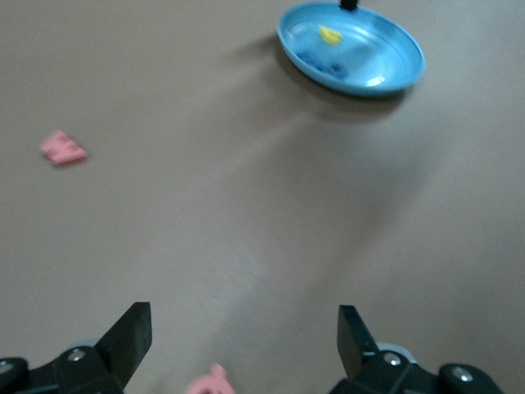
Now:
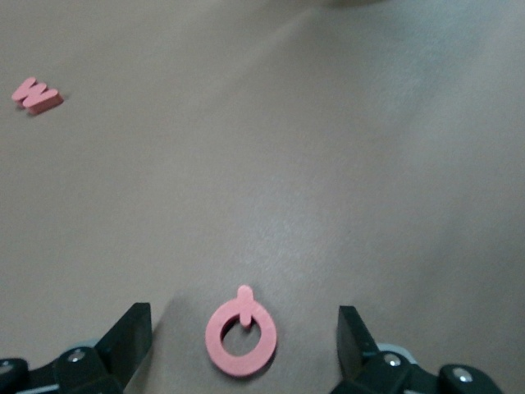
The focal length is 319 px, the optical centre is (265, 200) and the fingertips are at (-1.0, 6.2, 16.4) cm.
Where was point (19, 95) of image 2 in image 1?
[49, 147]
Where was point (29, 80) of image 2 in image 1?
[59, 133]
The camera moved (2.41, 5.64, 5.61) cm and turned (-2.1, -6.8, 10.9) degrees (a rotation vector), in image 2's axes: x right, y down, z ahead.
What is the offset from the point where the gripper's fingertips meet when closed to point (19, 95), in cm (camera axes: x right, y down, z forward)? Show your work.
Match in image 1: (49, 147)
Lens distortion: small
Without the rotation = (49, 147) rotated by (2.1, 6.8, -10.9) degrees = (93, 175)
Shift in y = 175 - 95 = 80 px
Pixels from centre = 175 - 200 = -25 px
Depth = (focal length * move down - pixels from centre * move ahead) / shift = (319 * 5.64 - (-25) * 5.61) / 80 = (1799.16 - (-140.25)) / 80 = 1939.41 / 80 = 24.2 cm
Right of the camera ≈ -18.9 cm
Down from the camera ≈ -8.0 cm
From the fingertips = (right, down, depth) - fingertips = (-18.9, -8.0, 24.2) - (-1.0, 6.2, 16.4) = (-17.9, -14.2, 7.8) cm
Would the fingertips close on that exact spot? no
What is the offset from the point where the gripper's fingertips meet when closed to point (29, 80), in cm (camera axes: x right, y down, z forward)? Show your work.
Match in image 1: (59, 133)
Lens distortion: small
Without the rotation = (59, 133) rotated by (2.1, 6.8, -10.9) degrees = (99, 160)
Shift in y = 160 - 80 = 80 px
Pixels from centre = 160 - 200 = -40 px
Depth = (focal length * move down - pixels from centre * move ahead) / shift = (319 * 5.64 - (-40) * 5.61) / 80 = (1799.16 - (-224.4)) / 80 = 2023.56 / 80 = 25.3 cm
Right of the camera ≈ -19.0 cm
Down from the camera ≈ -9.6 cm
From the fingertips = (right, down, depth) - fingertips = (-19.0, -9.6, 25.3) - (-1.0, 6.2, 16.4) = (-18.0, -15.8, 8.9) cm
Would the fingertips close on that exact spot? no
